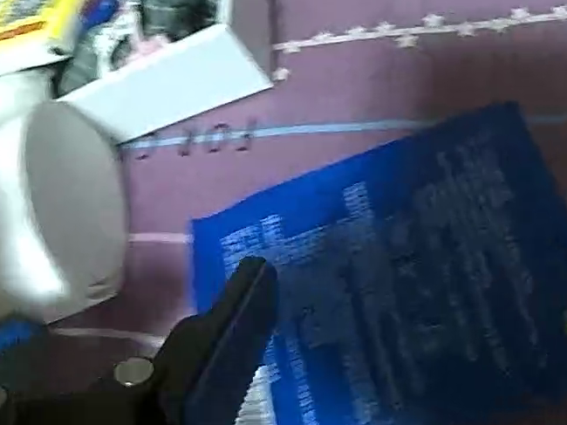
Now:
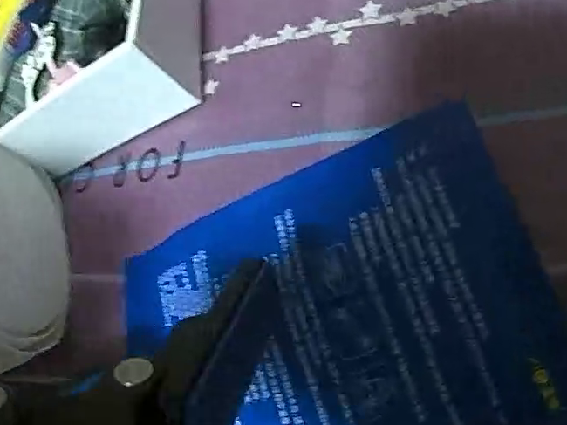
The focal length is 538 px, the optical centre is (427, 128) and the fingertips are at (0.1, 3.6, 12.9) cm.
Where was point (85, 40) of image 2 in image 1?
[176, 18]
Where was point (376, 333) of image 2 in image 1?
[436, 287]
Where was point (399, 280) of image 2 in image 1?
[458, 243]
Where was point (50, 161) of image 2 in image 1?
[116, 128]
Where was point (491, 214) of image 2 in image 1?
[538, 193]
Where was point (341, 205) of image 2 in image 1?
[407, 181]
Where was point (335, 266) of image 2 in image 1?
[401, 230]
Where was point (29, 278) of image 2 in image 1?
[92, 233]
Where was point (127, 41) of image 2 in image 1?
[220, 23]
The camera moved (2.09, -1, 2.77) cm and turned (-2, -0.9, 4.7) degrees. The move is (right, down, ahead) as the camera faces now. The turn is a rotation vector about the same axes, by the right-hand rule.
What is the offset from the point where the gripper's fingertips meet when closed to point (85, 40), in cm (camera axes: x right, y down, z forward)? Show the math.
Match in image 1: (176, 18)
Lens distortion: too large to triangulate
Depth by eye ~ 15.3 cm
Right of the camera ~ -11.5 cm
Down from the camera ~ -3.0 cm
From the fingertips = (right, down, depth) - fingertips = (-11.5, -3.0, 15.3) - (0.1, 3.6, 12.9) = (-11.6, -6.6, 2.4) cm
Is that point where the fingertips would close? no
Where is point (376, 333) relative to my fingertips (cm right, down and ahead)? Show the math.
Match in image 1: (436, 287)
Lens distortion: large, but it mostly cancels out here
Corrected for the turn = (436, 287) rotated by (2, 0.9, -4.7) degrees = (456, 265)
Disparity in x = 456 - 376 = 80 px
Pixels from centre = 456 - 427 = 29 px
Depth = (focal length * move right - pixels from centre * move ahead) / disparity = (538 * 2.09 - 29 * 2.77) / 80 = (1124.42 - 80.33) / 80 = 1044.09 / 80 = 13.1 cm
Right of the camera ~ -1.3 cm
Down from the camera ~ 5.2 cm
From the fingertips = (right, down, depth) - fingertips = (-1.3, 5.2, 13.1) - (0.1, 3.6, 12.9) = (-1.4, 1.6, 0.2) cm
Is that point where the fingertips would close? maybe
